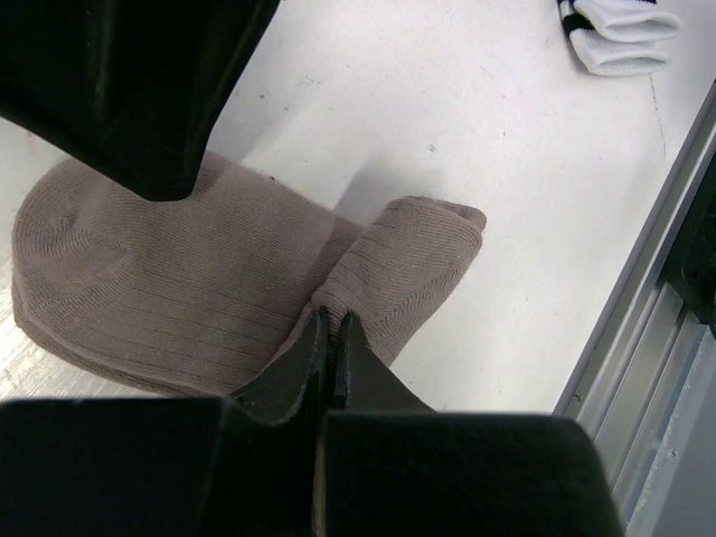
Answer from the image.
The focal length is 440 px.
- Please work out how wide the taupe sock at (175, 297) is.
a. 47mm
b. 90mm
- b
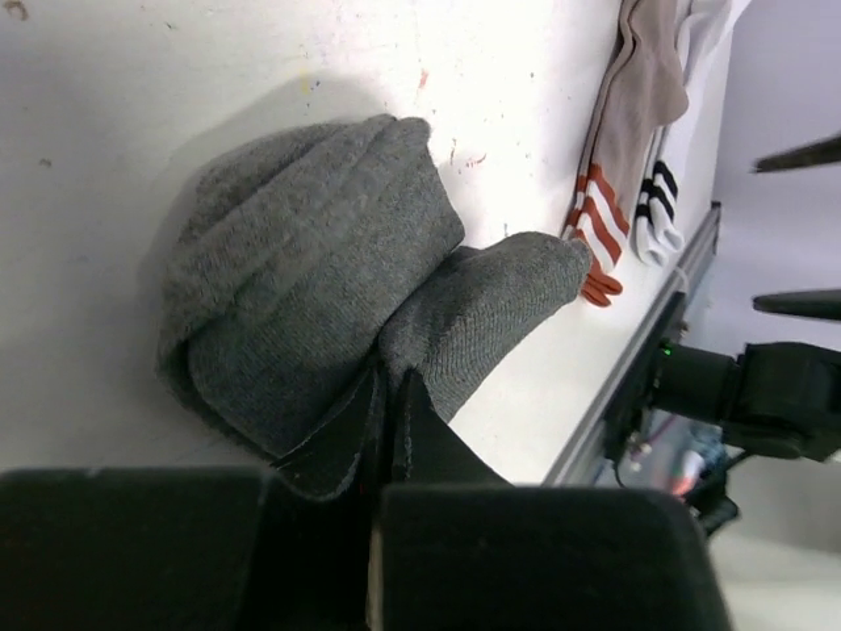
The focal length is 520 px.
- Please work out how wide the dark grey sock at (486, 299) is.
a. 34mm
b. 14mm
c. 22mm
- a
